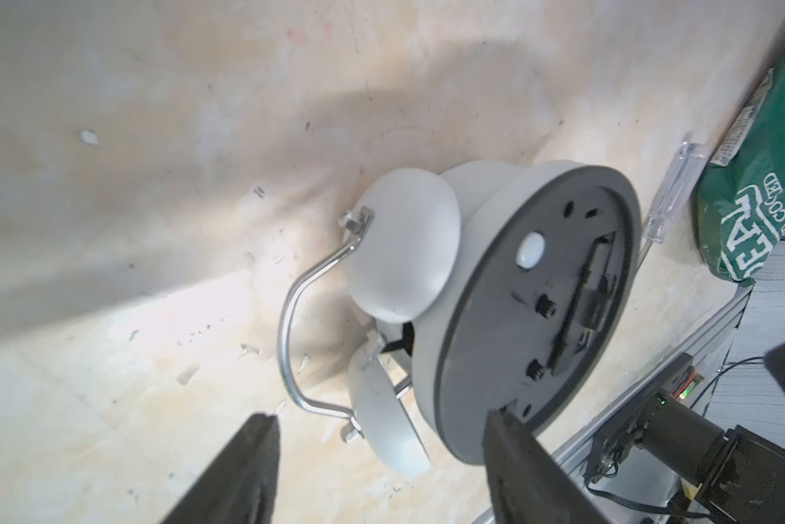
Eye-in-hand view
Report the distance the dark green foil bag seen at (772, 158) lies ahead of the fingertips along the gripper's heading. Measure in inches. Tell me briefly.
Answer: The dark green foil bag seen at (772, 158): 8.7in.
Relative to my fingertips, how far to the side is the dark green foil bag seen at (772, 158)? Measure in inches. Tell me briefly.
Answer: Roughly 12.8in to the right for the dark green foil bag seen at (772, 158).
